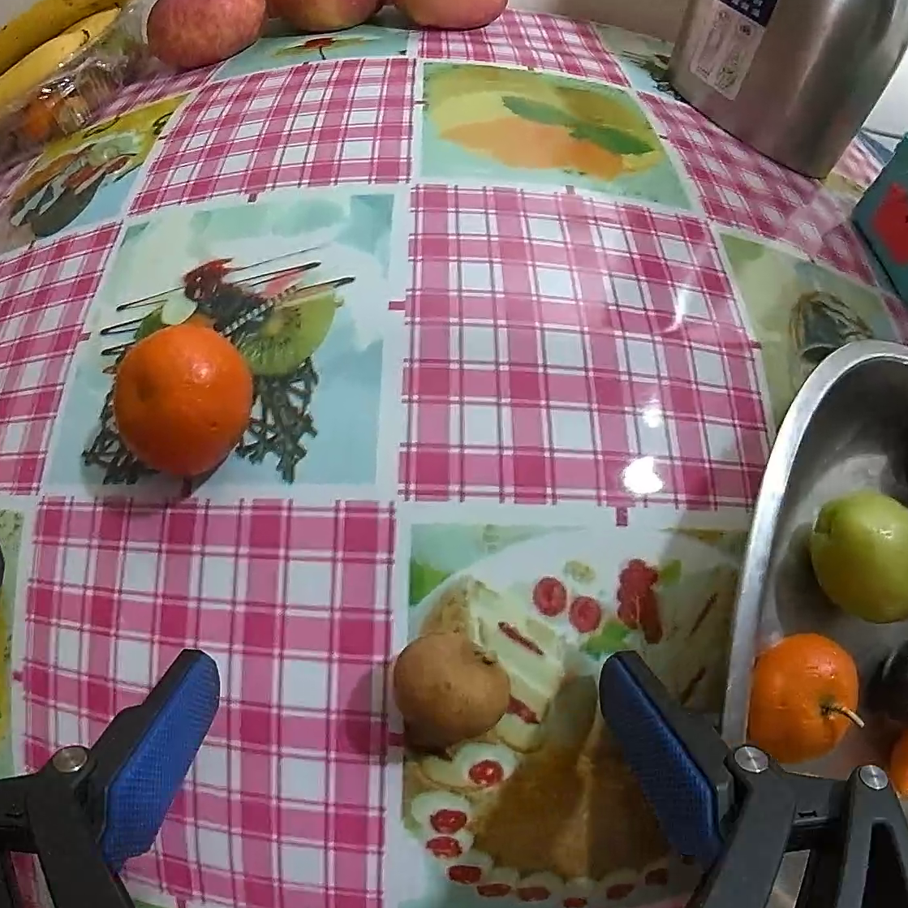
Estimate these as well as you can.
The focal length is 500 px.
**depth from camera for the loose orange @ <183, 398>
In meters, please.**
Roughly 0.107 meters

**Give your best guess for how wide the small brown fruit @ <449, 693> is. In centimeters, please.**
Roughly 2.4 centimeters

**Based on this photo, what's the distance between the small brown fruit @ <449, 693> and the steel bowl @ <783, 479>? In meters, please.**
Roughly 0.094 meters

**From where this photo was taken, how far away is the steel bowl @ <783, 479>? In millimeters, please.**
Roughly 95 millimeters

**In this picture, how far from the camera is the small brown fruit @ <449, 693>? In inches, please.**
Roughly 3.9 inches

